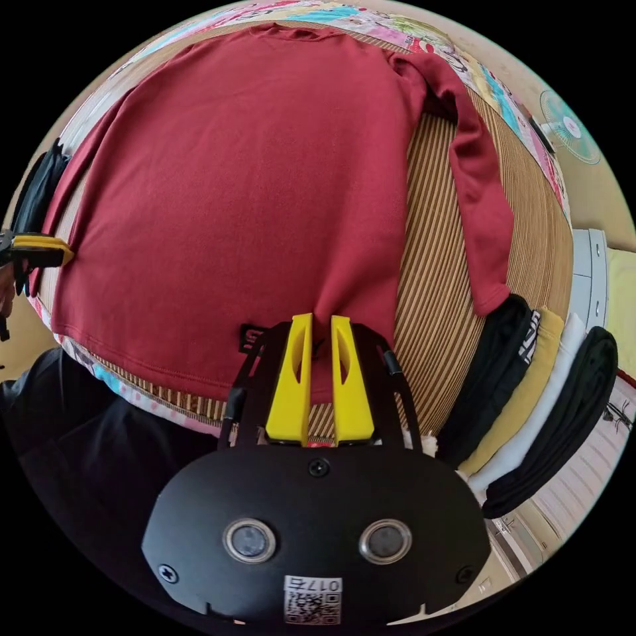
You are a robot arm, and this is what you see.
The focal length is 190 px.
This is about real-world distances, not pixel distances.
how far away is point 454,277 from point 452,460
No need to be exact.
=> 0.32 m.
is point 454,277 behind point 472,410 depth-wise
=> No.
What is the depth value of point 446,222? No need to be exact.
=> 0.16 m.
Determine whether point 452,460 or point 458,225 is closer to the camera.
=> Point 458,225.
